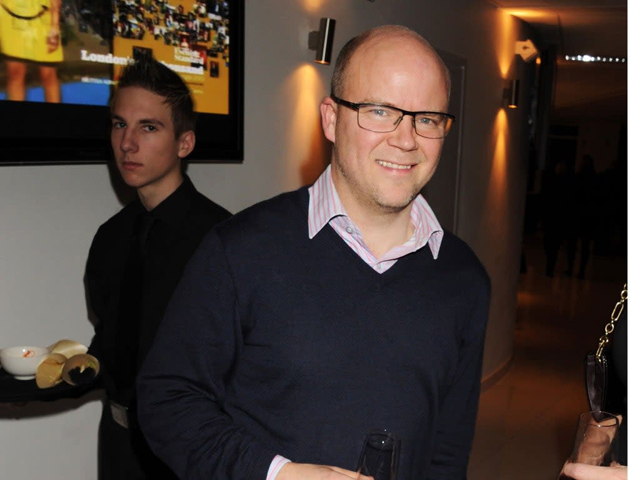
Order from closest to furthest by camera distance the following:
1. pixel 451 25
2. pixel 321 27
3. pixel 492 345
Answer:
pixel 321 27, pixel 451 25, pixel 492 345

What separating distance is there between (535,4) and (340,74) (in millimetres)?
5007

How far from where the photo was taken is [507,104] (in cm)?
652

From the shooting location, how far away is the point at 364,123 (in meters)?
1.42

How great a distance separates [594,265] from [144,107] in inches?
532

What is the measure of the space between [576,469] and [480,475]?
3.66 meters

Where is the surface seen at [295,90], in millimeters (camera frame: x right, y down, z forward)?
(-131, -815, 3715)

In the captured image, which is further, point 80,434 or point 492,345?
point 492,345

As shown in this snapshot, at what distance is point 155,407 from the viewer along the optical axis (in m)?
1.35

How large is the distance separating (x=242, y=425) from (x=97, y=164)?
61.7 inches

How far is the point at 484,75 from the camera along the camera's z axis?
5.99 m

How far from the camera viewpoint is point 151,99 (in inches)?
89.7

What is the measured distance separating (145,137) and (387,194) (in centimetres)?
112

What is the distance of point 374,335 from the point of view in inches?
54.9

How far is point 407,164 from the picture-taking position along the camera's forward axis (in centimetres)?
139

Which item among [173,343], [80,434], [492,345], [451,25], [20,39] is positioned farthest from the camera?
[492,345]

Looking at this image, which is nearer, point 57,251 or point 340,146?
point 340,146

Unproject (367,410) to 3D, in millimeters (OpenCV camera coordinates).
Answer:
(96, 342, 1365)

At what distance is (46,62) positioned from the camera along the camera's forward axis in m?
2.33

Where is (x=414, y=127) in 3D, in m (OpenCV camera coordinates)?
(0.20, -0.23, 1.41)

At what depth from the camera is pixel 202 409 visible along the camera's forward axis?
133 centimetres

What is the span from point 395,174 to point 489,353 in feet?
17.1
